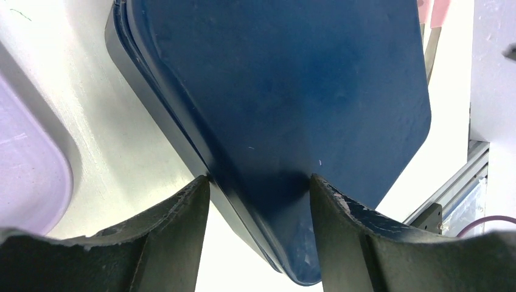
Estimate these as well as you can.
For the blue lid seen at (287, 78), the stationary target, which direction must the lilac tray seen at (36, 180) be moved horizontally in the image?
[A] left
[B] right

B

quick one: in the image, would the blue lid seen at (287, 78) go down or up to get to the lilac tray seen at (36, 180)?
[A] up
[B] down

B

